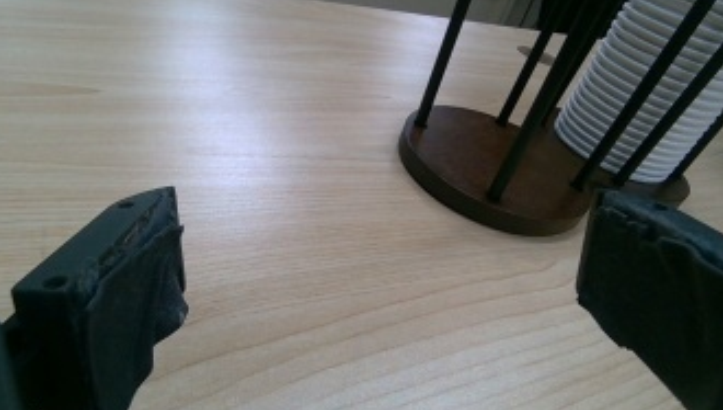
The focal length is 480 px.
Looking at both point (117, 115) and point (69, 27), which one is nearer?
point (117, 115)

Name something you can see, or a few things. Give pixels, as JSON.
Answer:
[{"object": "dark wire two-ring cup holder", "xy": [515, 106]}]

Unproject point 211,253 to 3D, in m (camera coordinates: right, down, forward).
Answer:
(-0.055, 0.018, 0.170)

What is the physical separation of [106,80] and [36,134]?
59 mm

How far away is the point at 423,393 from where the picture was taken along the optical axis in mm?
151

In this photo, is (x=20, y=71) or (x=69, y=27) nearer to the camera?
(x=20, y=71)

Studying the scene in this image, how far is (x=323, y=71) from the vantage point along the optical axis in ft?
1.058

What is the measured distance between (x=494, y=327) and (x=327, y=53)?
0.243 metres

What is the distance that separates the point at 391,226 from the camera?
21.2 cm

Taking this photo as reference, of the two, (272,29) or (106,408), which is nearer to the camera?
(106,408)

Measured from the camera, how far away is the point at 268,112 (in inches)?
10.19

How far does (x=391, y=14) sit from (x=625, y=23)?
0.844 feet

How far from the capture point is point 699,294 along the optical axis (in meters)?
0.074

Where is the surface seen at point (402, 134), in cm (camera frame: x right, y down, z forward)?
(2.2, -3.9, 26.5)

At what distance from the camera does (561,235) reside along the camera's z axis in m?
0.247

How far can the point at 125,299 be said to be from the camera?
0.072 metres

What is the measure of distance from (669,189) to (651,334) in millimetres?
259

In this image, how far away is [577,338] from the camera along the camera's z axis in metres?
0.190
